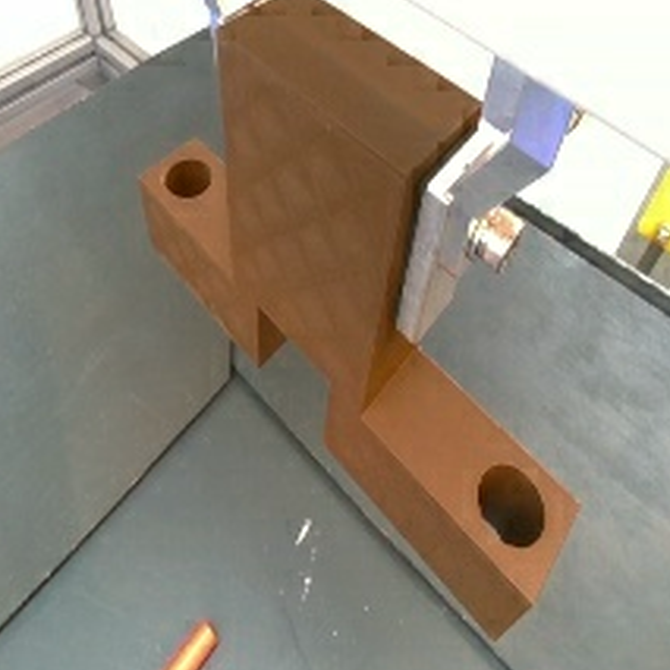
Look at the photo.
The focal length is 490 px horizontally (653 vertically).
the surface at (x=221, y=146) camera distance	42.2 cm
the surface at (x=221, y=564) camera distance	36.5 cm
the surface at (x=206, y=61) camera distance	41.3 cm
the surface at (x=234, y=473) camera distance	40.0 cm
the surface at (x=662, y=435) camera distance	30.7 cm
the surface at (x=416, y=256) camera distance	12.6 cm
